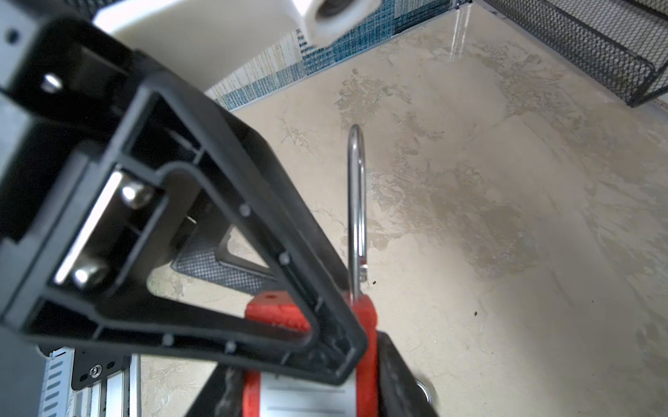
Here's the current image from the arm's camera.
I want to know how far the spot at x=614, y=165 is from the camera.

roughly 0.376 metres

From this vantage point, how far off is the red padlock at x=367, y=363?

roughly 0.084 metres

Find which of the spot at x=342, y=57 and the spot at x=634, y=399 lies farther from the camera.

the spot at x=342, y=57

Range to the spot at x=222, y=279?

roughly 0.121 metres

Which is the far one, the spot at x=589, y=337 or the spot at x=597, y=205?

the spot at x=597, y=205

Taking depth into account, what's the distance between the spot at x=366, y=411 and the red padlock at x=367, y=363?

roughly 0.011 metres

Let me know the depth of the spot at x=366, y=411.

roughly 0.083 metres

